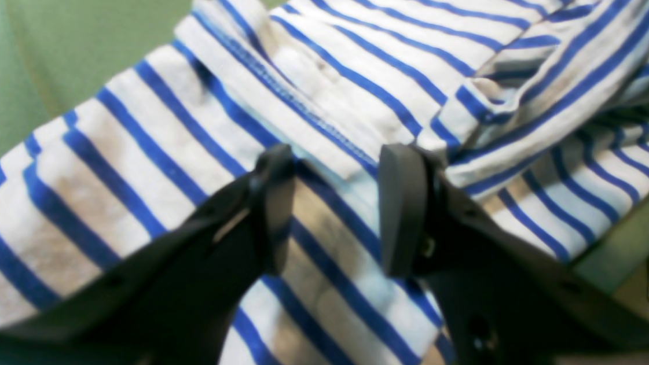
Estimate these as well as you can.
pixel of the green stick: no green stick in this image
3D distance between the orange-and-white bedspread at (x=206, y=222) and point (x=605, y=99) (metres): no orange-and-white bedspread in this image
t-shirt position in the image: (x=322, y=94)
